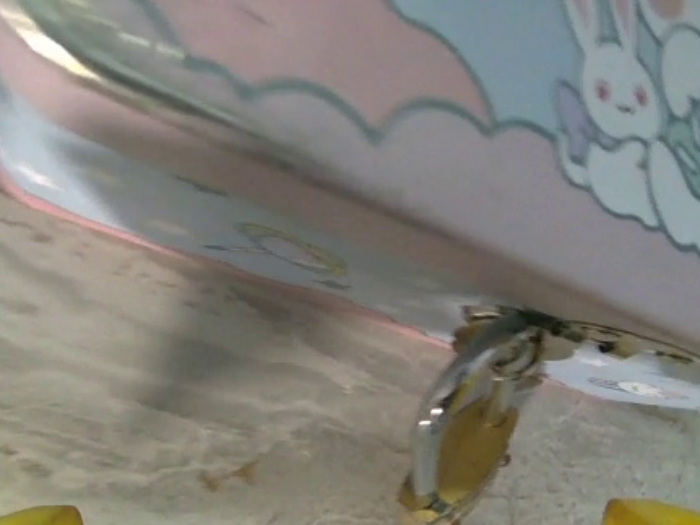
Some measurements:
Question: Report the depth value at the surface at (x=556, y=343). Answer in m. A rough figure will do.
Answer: 0.10

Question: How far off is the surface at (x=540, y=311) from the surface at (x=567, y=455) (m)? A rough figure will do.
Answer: 0.10

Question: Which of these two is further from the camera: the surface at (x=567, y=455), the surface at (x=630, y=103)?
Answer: surface at (x=567, y=455)

